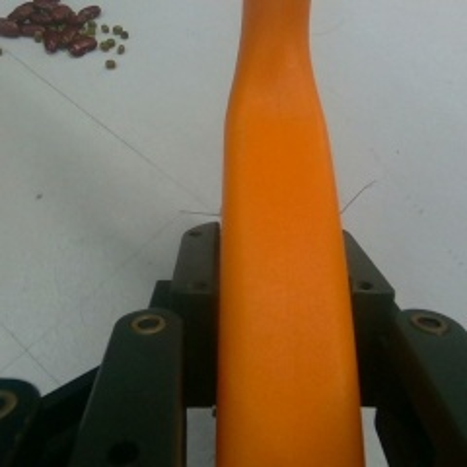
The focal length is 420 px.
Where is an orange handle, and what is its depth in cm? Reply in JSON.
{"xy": [287, 366], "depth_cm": 6.8}
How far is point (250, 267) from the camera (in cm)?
7.6
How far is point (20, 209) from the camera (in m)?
0.181
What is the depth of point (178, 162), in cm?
20.3
